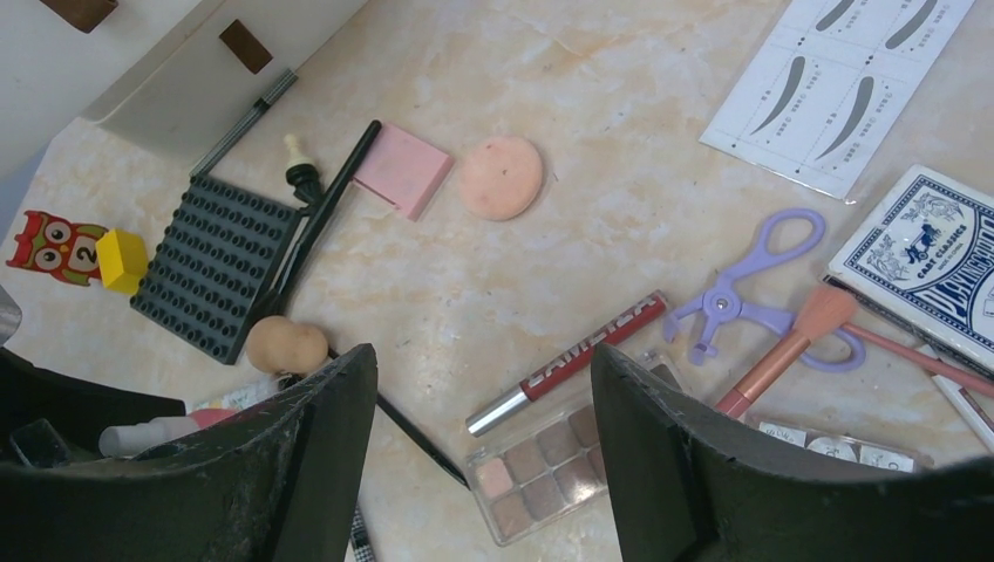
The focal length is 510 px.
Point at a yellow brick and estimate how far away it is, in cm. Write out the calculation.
Position in the image: (122, 258)
Edge pixels: (121, 231), (121, 292)
Size in pixels = 292 - 231 = 61 px
Real size: about 5.4 cm
Depth = focal length * real size / size in pixels = 510 * 5.4 / 61 = 45.1 cm
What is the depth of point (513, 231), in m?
0.324
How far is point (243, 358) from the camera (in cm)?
37.8
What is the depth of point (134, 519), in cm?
4.8
